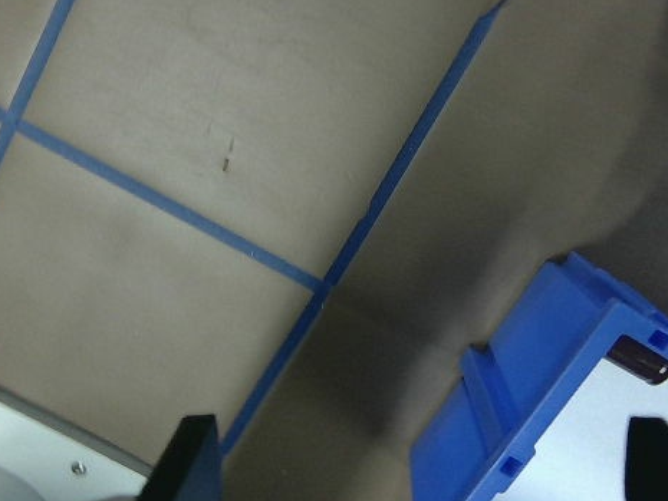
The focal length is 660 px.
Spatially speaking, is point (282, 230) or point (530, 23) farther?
point (282, 230)

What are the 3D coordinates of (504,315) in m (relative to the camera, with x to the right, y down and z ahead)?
(0.120, 0.045, 0.464)

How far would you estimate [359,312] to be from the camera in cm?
46.9

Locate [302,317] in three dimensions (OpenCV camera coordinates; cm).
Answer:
(-2.2, 4.7, 47.2)

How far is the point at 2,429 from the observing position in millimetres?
501

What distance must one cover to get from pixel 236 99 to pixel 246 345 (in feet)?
0.566

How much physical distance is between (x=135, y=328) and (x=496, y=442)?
0.861 ft

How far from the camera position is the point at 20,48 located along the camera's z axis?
0.434 m

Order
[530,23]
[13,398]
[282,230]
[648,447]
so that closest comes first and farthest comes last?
[648,447] < [530,23] < [282,230] < [13,398]

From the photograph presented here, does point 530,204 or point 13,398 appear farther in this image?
point 13,398

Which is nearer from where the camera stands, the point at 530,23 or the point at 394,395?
the point at 530,23

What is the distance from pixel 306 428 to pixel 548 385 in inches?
8.35

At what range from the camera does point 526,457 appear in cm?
34.1

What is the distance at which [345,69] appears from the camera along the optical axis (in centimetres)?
42.7

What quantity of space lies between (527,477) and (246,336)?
224 millimetres

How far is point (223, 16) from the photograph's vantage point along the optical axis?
422 mm

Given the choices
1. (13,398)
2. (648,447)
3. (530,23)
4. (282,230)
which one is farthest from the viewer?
(13,398)

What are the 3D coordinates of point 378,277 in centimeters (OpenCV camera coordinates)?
(3.1, 1.9, 46.2)

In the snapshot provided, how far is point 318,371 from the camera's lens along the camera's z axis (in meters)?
0.482

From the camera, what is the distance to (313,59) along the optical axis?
1.399 feet

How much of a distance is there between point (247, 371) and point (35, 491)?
18.6 centimetres

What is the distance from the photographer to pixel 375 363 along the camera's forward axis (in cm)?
47.9

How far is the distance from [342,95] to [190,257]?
0.503 ft
